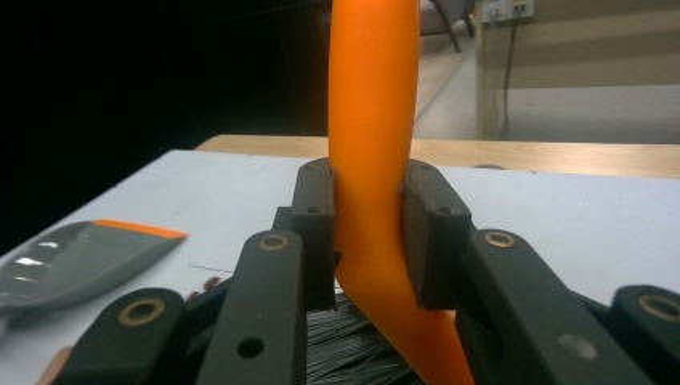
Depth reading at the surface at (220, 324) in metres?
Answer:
0.052 metres
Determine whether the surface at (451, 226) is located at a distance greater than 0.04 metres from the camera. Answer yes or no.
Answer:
yes
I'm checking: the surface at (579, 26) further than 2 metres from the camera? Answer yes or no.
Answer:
no
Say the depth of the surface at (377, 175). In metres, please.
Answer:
0.088 metres
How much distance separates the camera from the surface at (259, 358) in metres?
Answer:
0.047 metres
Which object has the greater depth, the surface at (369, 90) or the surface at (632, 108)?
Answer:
the surface at (632, 108)
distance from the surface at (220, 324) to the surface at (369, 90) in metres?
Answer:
0.059 metres
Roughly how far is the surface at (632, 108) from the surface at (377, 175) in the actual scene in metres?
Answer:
1.516 metres
